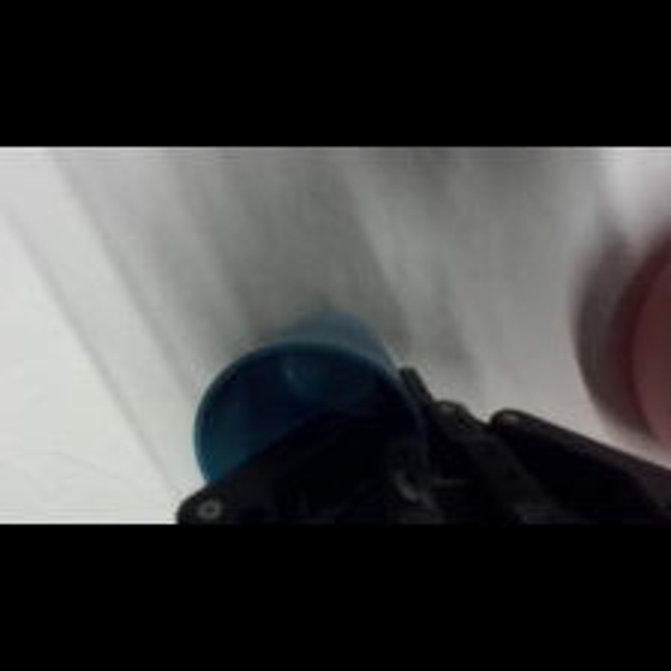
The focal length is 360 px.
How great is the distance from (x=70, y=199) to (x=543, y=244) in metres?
0.236

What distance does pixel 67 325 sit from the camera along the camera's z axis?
0.187 metres

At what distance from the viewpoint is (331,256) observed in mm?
183

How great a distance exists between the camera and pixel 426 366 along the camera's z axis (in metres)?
0.194

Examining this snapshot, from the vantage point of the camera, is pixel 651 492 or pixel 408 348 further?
pixel 408 348

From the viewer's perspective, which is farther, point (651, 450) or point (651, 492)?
point (651, 450)

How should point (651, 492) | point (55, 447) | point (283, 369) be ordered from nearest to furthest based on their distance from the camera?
1. point (651, 492)
2. point (283, 369)
3. point (55, 447)

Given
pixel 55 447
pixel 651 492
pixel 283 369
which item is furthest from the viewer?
pixel 55 447

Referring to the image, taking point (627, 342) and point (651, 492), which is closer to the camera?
point (651, 492)

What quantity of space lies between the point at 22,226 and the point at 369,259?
17.2cm

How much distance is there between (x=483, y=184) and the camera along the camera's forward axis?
0.586ft

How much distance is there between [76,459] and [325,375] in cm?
14.8

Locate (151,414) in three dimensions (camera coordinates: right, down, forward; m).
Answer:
(-0.100, 0.041, 0.196)

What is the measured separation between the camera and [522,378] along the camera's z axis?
197mm

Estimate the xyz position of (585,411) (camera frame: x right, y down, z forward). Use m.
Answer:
(0.138, 0.040, 0.201)

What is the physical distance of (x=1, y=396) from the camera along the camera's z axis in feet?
0.633

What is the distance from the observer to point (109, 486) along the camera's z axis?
203mm

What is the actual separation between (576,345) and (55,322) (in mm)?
274

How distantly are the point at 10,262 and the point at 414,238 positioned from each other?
0.202m

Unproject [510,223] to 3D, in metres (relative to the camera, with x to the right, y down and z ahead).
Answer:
(0.087, -0.059, 0.182)

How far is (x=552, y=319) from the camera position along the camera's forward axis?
7.53 inches

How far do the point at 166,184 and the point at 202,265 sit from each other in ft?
0.135

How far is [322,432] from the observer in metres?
0.107
